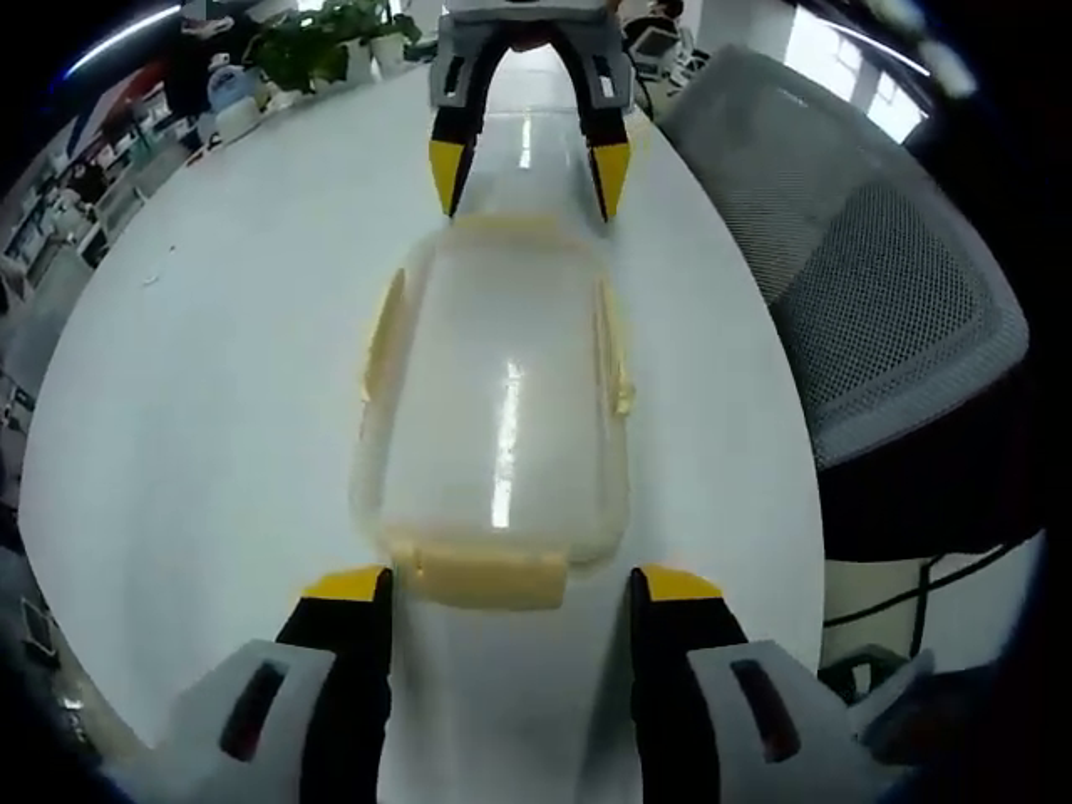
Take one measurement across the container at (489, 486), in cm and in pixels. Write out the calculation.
Physical size: about 11.8 cm
Edges: (365, 406), (623, 418)
Size in the image = sqrt((623 - 365)^2 + (418 - 406)^2) = 258 px
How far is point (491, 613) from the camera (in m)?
0.119
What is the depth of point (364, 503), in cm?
13.6
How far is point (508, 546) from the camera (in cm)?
13.0
